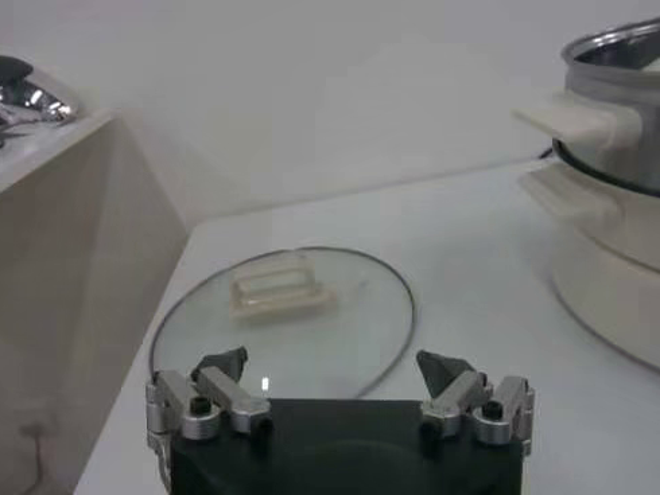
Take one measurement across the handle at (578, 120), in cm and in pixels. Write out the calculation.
Actual size ≈ 7.8 cm
Edge pixels: (527, 107), (640, 136)
Size in pixels = √((640 - 527)² + (136 - 107)²) = 117 px
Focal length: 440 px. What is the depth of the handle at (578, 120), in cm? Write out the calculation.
Distance from the camera = focal length × actual size / size in pixels = 440 × 7.8 / 117 = 29.3 cm
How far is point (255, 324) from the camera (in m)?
0.474
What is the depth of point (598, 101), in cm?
29.0
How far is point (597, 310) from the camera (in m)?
0.357
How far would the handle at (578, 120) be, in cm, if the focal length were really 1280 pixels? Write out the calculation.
Distance from the camera = focal length × actual size / size in pixels = 1280 × 7.8 / 117 = 85.3 cm
